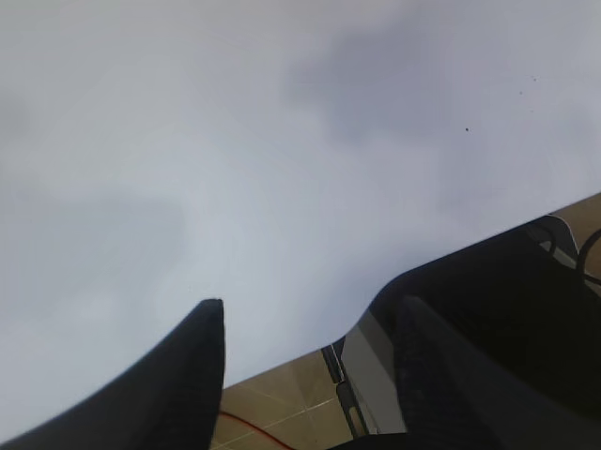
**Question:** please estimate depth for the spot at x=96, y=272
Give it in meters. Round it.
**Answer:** 0.29 meters

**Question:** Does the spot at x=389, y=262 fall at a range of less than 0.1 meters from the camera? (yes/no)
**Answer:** no

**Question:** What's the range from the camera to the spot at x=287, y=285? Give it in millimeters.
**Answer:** 292 millimeters

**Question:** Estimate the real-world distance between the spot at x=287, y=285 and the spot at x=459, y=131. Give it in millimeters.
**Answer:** 145 millimeters

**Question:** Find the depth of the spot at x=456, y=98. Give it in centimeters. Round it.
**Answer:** 29 centimeters

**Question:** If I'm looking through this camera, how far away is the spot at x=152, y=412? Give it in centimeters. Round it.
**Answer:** 7 centimeters

